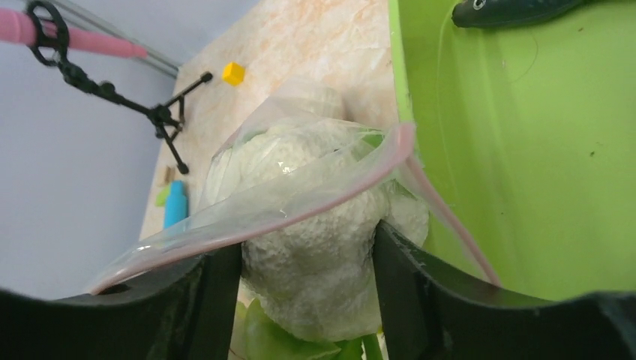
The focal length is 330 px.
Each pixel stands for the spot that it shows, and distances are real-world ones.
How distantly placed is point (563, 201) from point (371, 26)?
0.27 meters

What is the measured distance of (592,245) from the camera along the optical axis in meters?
0.18

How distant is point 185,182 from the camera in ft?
1.83

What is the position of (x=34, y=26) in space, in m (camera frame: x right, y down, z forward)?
(-0.412, -0.226, 0.466)

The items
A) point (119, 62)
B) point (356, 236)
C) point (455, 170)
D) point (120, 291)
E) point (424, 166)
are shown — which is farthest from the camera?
point (119, 62)

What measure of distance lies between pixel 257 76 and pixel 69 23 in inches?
18.21

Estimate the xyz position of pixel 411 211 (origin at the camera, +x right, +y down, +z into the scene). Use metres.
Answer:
(0.042, 0.013, 0.147)

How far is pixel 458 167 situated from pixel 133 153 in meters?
0.70

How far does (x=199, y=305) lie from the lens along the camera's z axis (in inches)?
3.46

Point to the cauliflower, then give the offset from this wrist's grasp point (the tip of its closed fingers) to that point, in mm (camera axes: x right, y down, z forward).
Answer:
(315, 225), offset (3, -4, -22)

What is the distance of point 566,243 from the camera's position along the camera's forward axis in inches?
7.50

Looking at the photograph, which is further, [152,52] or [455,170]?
[152,52]

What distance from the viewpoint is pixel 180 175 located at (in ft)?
1.92

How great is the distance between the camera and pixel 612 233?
17.8 cm

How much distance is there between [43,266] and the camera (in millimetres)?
555

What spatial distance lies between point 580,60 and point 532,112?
0.139ft

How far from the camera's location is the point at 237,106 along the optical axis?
517mm

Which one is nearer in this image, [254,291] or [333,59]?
[254,291]
